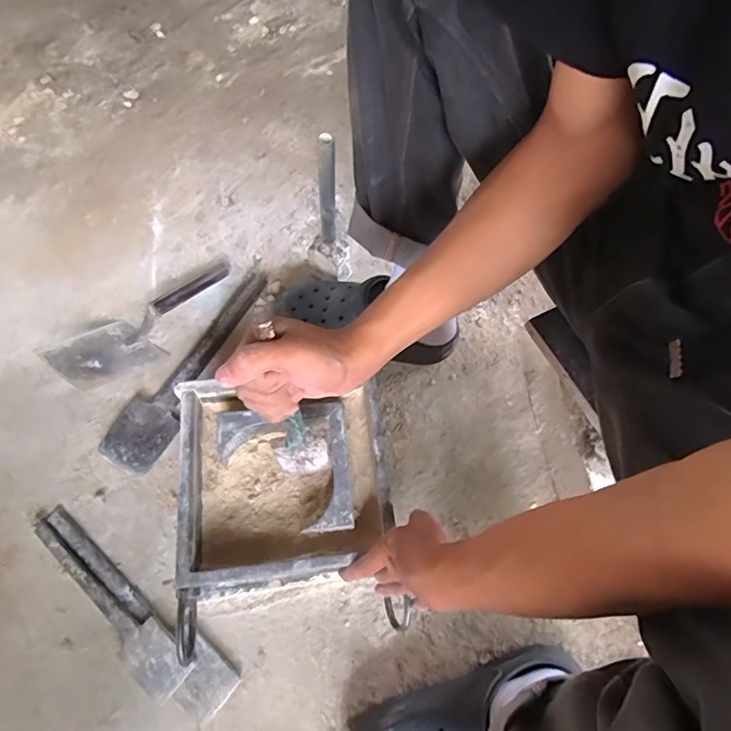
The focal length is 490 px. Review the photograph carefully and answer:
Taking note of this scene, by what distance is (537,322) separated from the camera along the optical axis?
22.08 inches

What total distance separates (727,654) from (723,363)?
0.225m

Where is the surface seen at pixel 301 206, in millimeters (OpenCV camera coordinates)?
(-111, -277, 865)

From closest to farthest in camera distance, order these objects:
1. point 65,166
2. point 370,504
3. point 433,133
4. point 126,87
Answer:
point 433,133
point 370,504
point 65,166
point 126,87

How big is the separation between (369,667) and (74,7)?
1.441 metres

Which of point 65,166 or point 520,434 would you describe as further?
point 65,166

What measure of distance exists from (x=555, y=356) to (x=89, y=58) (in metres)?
1.121

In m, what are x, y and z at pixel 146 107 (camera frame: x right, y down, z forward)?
(-0.429, -0.507, 0.992)

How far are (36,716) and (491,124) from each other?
0.806m

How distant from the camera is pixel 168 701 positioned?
56.2 centimetres

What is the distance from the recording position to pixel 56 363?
0.657m

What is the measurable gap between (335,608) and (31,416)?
50.1 cm

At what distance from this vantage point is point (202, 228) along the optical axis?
843mm

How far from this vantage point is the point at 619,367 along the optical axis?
0.407m

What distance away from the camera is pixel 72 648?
23.39 inches

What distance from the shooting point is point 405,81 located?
47.0cm

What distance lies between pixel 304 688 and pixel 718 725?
523mm

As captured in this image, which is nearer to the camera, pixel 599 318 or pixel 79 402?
pixel 599 318

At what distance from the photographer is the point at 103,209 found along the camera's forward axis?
0.845 m

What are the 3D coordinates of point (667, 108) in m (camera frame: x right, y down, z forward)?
(0.159, -0.135, 0.257)

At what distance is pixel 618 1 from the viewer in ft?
0.813

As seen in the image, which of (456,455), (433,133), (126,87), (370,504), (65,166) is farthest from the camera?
(126,87)

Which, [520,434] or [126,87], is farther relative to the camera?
[126,87]
